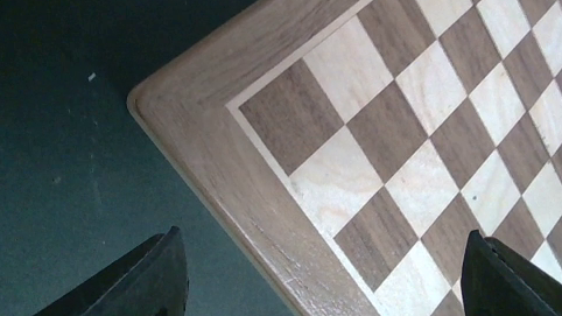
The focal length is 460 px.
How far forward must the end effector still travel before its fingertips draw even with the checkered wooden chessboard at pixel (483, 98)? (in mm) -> 120 mm
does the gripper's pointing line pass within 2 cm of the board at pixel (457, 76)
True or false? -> False
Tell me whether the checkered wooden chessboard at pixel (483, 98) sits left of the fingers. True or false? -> False
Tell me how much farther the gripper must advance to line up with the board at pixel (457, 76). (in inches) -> 5 in
